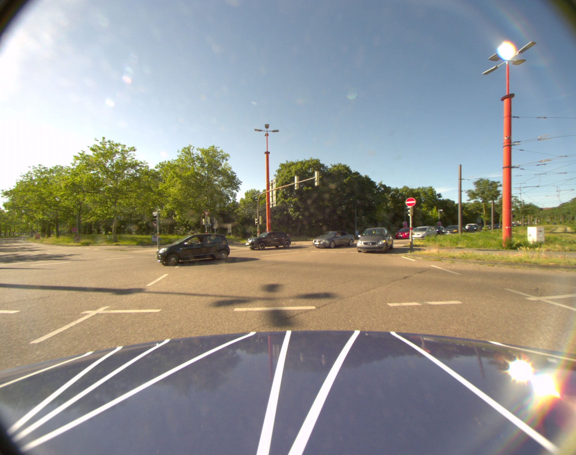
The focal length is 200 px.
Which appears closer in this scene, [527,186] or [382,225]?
[527,186]

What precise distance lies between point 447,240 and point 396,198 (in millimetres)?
44354

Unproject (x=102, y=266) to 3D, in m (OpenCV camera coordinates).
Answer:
(-9.69, 1.91, 10.48)

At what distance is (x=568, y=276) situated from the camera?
6.22m

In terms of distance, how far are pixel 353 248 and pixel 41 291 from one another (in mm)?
16129

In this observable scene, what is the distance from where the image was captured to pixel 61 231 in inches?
1766

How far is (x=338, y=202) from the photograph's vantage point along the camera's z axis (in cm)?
3331

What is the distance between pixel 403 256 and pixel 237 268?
8855 mm

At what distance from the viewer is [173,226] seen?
50.9 m

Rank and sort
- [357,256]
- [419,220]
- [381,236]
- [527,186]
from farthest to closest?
[419,220]
[527,186]
[381,236]
[357,256]

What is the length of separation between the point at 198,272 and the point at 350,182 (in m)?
29.4

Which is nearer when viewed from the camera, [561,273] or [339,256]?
[561,273]

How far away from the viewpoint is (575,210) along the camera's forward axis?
199 feet

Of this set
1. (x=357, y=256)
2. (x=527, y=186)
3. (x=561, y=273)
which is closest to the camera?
(x=561, y=273)

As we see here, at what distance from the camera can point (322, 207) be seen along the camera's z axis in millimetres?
33320

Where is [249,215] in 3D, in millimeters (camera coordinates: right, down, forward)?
(-7444, -2640, 37983)

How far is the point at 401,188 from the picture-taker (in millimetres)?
51485

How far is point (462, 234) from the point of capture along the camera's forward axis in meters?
22.5

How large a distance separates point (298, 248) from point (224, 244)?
322 inches

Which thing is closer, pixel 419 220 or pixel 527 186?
pixel 527 186

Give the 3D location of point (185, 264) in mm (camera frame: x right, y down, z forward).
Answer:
(-5368, 1784, 10443)

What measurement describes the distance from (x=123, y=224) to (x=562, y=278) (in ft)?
339

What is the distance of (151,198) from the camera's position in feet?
110
